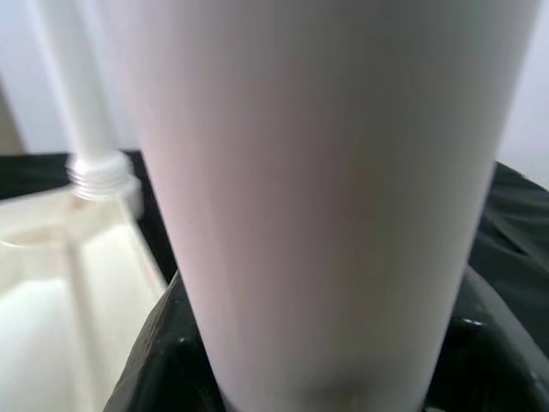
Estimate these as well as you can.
Tell me the distance from the viewpoint to the spot at x=93, y=279. Tell me briefly.
Answer:
Approximately 0.249 meters.
I'd like the distance from the camera to the spot at x=245, y=278. Tell me briefly.
Answer:
About 0.053 meters from the camera.
Can you tell how far the spot at x=360, y=193 is from the camera? Tell me briefly.
Answer:
Looks like 0.047 meters.
In this picture, how far from the camera is the spot at x=9, y=274? Answer in a sentence.
Answer:
The spot at x=9, y=274 sits about 0.248 meters away.
Can you tell how far the spot at x=27, y=293 is from the camera? Answer in a sentence.
Answer:
Its depth is about 0.243 meters.
